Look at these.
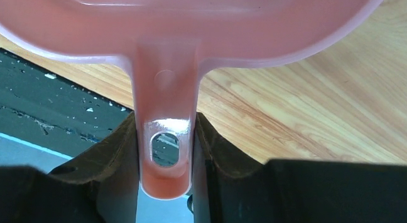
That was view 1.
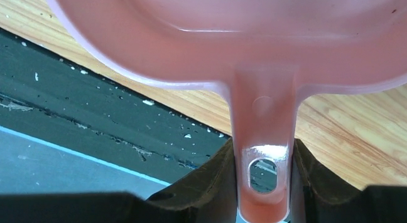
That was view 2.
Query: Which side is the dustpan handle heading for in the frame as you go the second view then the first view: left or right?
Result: left
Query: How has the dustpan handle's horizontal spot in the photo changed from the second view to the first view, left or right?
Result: left
